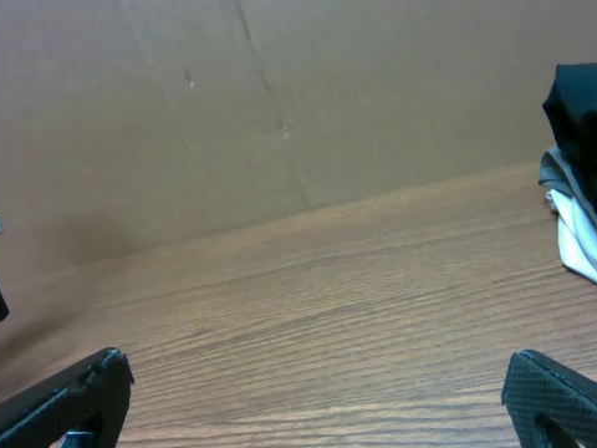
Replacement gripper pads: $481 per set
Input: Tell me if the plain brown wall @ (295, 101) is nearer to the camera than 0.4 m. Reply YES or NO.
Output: NO
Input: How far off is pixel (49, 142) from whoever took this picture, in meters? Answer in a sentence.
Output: The z-distance from the camera to pixel (49, 142) is 0.629 m.
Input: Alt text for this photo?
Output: A mostly bare wood-grain surface meets a plain wall, with gripper fingers at the lower corners and folded fabric at the right edge.
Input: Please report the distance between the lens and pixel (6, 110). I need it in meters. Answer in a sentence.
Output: In camera coordinates, pixel (6, 110) has a depth of 0.607 m.
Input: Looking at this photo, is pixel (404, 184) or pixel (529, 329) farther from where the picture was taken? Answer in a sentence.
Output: As for pixel (404, 184) and pixel (529, 329), the farther away is pixel (404, 184).
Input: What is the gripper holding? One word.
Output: Nothing
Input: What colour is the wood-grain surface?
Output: Brown
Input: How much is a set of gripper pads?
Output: A set of replacement gripper pads costs $481.
